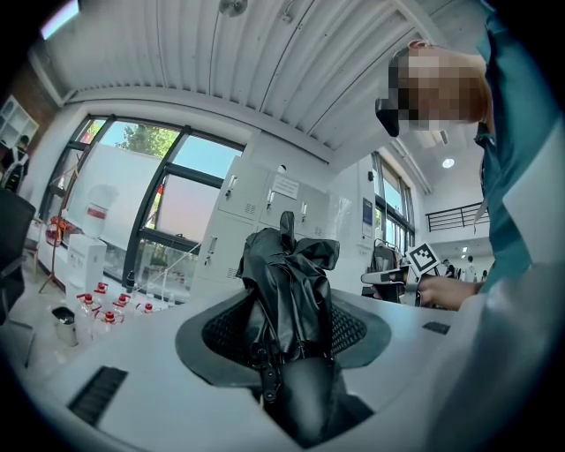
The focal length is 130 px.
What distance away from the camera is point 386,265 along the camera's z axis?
6.593 feet

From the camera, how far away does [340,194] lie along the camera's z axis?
6.542 ft

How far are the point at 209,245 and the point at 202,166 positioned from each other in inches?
53.25

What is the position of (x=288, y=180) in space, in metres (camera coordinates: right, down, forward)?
(0.045, -0.376, 1.090)

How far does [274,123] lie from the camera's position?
1.60m

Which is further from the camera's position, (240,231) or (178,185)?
(178,185)

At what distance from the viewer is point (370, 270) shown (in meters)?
2.04

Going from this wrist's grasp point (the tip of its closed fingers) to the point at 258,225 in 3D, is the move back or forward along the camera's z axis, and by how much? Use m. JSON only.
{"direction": "forward", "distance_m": 0.826}

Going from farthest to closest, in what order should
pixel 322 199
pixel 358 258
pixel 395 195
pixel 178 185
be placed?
1. pixel 395 195
2. pixel 358 258
3. pixel 178 185
4. pixel 322 199

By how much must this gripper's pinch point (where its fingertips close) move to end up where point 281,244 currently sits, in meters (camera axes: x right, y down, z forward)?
(-0.009, -0.036, 0.005)

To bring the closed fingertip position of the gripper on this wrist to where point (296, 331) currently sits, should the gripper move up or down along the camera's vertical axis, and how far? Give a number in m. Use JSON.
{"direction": "down", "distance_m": 0.023}

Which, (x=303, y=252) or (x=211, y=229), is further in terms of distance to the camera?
(x=211, y=229)

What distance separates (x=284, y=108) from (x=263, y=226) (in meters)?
1.64

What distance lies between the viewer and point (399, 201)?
146.45 inches

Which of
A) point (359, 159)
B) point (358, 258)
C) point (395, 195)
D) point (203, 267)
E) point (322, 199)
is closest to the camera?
point (203, 267)

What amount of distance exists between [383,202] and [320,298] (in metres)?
4.01

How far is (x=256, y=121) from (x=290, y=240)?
2.02m

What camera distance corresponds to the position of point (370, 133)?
50.96 inches

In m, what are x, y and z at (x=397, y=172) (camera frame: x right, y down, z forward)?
(4.504, -2.058, 4.072)

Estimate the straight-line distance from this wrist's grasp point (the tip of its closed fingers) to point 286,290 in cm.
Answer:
1.5

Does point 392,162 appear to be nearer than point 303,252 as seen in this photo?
No

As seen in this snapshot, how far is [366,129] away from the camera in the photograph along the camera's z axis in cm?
133.3

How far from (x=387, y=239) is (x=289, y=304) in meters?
4.03

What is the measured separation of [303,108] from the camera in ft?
4.53

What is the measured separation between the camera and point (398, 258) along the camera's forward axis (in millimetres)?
2030

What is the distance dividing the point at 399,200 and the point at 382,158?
5.246 feet

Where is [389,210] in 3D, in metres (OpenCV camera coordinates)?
(2.990, -0.403, 3.135)
